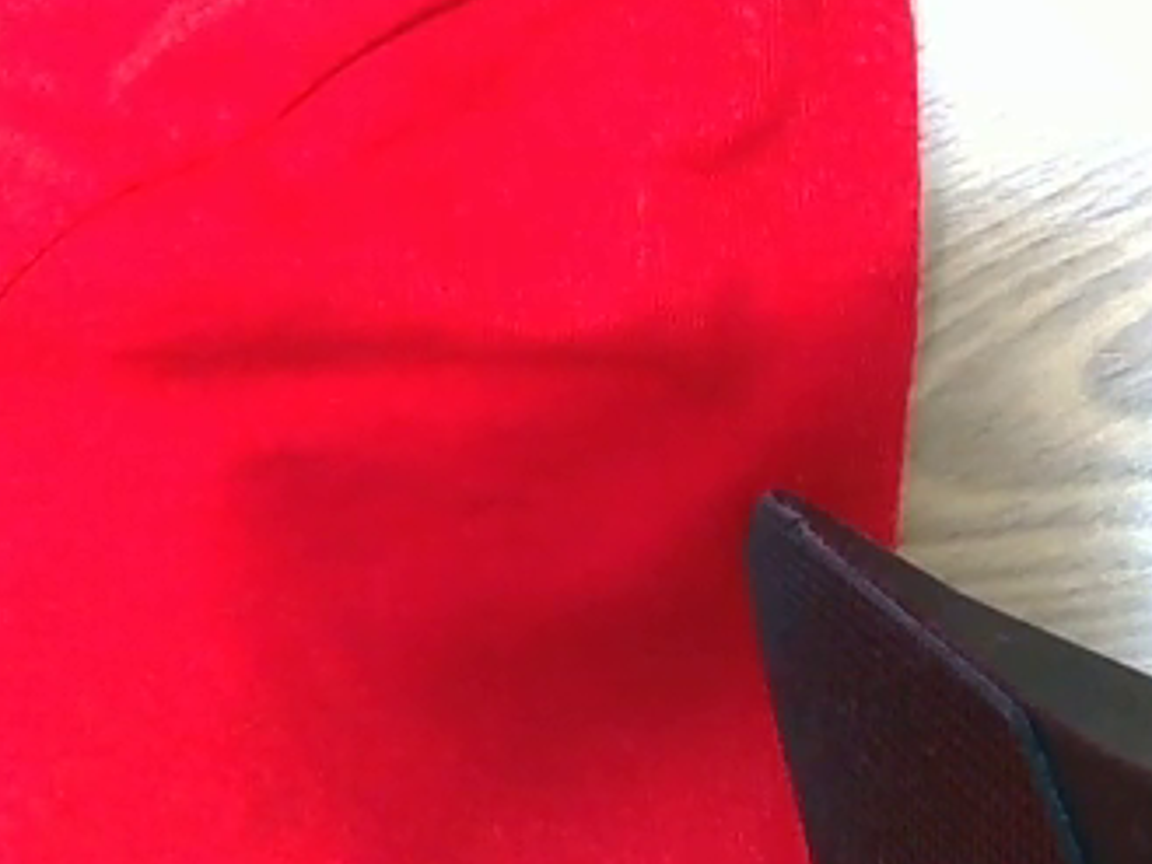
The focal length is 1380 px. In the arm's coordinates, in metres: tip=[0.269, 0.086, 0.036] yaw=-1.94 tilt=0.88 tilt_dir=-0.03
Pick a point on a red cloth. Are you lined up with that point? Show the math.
Red cloth: pixel (187, 43)
Spot straight below the gripper: (418, 496)
Gap right in the picture ≈ -0.030 m
Gap up in the picture ≈ 0.057 m
Picture right, in the arm's axes = (cos(yaw), sin(yaw)) = (cos(-1.94), sin(-1.94)) = (-0.361, -0.933)
Picture up, in the arm's axes = (-sin(yaw), cos(yaw)) = (0.933, -0.361)
Move = gap right × picture right + gap up × picture up = -0.030 × (-0.361, -0.933) + 0.057 × (0.933, -0.361) = (0.064, 0.007) m
New position = tip + move = (0.269, 0.086) + (0.064, 0.007) = (0.333, 0.093) m
Length of the move = √(0.064² + 0.007²) = 0.064 m
Lined up (within 0.02 m)? 0.064 ≥ 0.02, so no
